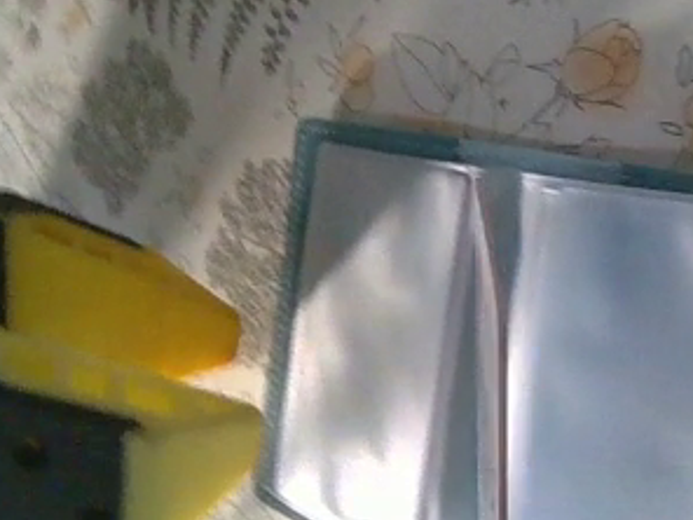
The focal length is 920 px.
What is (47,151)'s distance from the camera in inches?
14.27

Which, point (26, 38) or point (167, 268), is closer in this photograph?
point (167, 268)

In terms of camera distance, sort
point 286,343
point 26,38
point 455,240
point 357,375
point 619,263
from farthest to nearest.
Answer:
1. point 26,38
2. point 286,343
3. point 357,375
4. point 455,240
5. point 619,263

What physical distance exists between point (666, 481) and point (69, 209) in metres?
0.254

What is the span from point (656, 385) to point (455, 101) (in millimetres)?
83

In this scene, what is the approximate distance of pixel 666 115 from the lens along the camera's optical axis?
0.554ft

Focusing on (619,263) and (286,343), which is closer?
(619,263)

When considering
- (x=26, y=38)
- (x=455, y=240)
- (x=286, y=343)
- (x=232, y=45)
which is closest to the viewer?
(x=455, y=240)

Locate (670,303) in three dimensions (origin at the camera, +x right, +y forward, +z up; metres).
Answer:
(0.058, 0.158, -0.008)

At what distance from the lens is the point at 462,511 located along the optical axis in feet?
0.649

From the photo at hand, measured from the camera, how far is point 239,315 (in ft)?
0.833

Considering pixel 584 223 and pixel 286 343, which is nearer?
pixel 584 223

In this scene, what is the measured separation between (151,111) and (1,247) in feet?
0.297

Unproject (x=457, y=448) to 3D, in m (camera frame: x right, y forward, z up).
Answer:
(0.024, 0.197, -0.041)

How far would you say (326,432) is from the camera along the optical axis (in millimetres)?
229

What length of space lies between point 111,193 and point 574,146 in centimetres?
19.0

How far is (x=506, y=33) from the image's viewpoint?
0.648 ft

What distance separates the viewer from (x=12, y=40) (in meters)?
0.383

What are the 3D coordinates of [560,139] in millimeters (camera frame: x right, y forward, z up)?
(45, 187, 25)

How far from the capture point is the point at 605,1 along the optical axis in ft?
0.586

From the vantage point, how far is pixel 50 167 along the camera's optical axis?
0.361m

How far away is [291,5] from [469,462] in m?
0.133

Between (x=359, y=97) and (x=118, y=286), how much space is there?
77 millimetres
